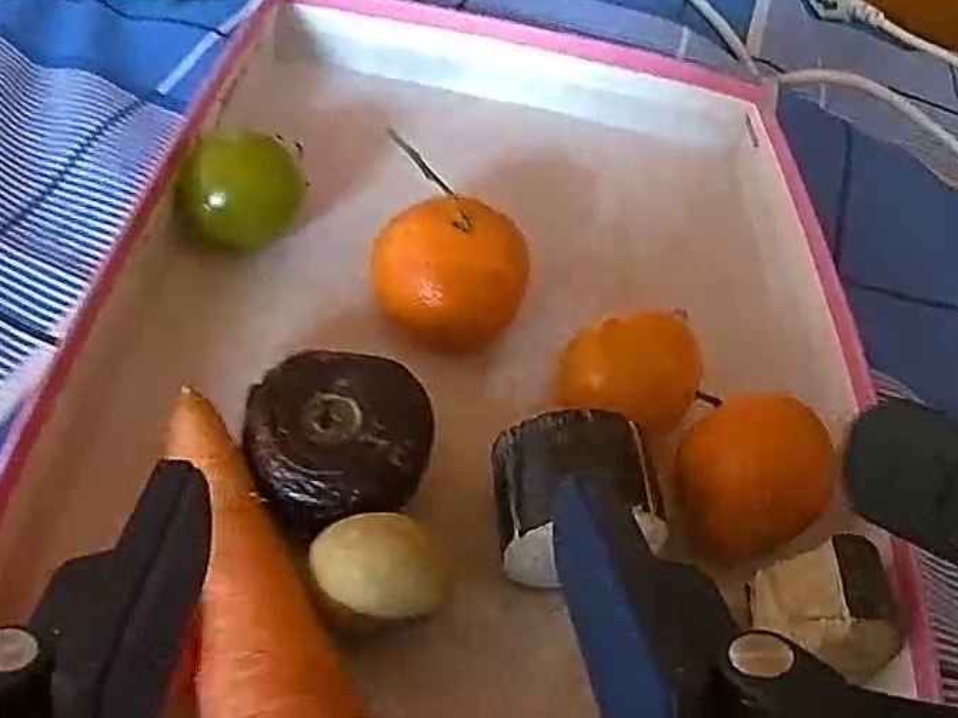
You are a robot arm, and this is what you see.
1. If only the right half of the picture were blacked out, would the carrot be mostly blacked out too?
no
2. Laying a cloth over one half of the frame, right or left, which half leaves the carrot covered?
left
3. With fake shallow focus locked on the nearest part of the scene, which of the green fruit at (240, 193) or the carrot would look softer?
the green fruit
